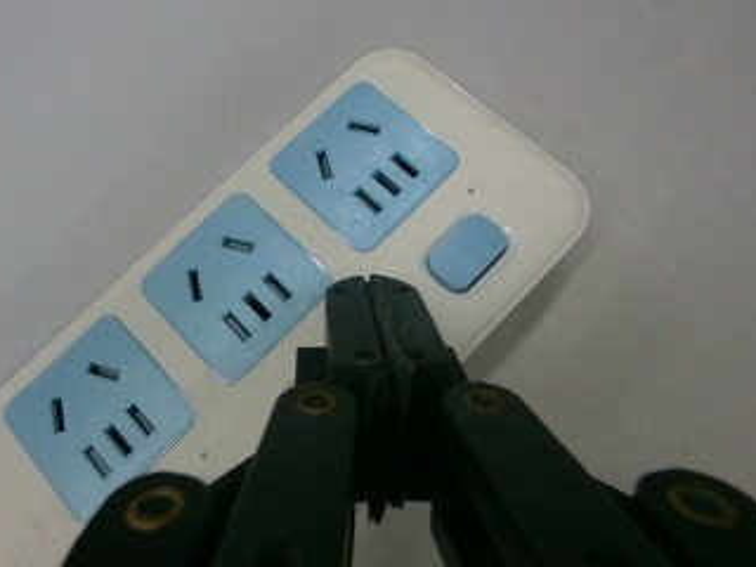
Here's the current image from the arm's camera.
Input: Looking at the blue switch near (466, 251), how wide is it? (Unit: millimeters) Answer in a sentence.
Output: I'd put it at 13 millimetres.
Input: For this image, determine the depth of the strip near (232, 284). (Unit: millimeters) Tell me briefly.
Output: About 120 millimetres.
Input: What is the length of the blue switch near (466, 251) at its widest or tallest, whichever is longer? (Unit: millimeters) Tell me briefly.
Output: Approximately 18 millimetres.
